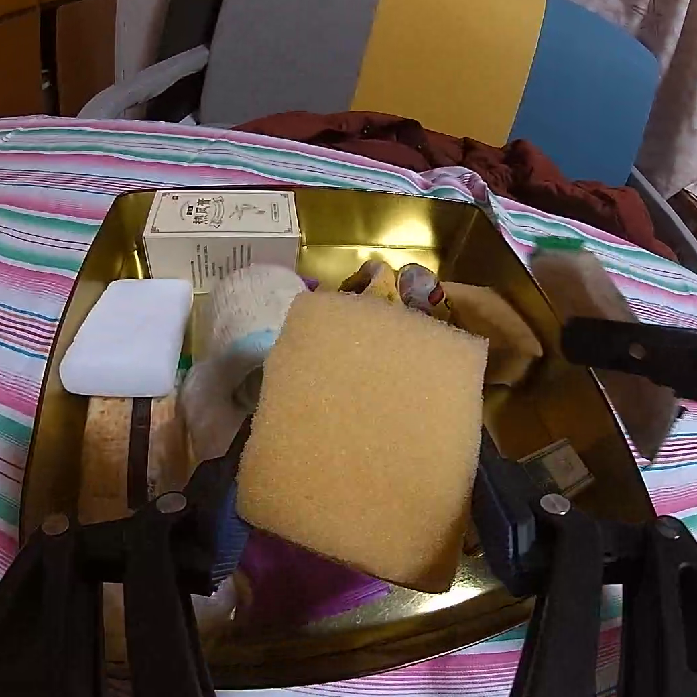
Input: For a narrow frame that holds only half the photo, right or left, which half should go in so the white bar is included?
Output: Left.
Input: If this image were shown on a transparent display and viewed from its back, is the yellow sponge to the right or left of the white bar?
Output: Left.
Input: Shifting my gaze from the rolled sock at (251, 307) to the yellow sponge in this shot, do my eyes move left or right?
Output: Right.
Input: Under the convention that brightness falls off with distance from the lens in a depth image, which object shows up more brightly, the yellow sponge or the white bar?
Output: The yellow sponge.
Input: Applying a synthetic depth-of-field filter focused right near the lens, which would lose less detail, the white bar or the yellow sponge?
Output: The yellow sponge.
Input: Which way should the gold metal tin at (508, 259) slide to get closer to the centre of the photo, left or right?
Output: Left.
